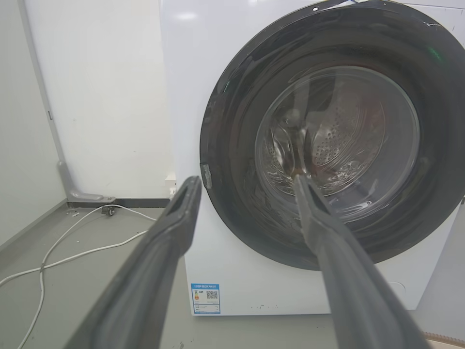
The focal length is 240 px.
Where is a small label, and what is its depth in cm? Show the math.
Position in the image: (206, 291)
Edges: (193, 299), (219, 298)
Apparent size = √((219 - 193)² + (299 - 298)²) = 26 px
Actual size ≈ 6.9 cm
Depth = focal length × actual size / apparent size = 240 × 6.9 / 26 = 63.7 cm
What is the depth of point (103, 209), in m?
1.18
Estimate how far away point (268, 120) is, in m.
0.44
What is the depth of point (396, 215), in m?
0.48
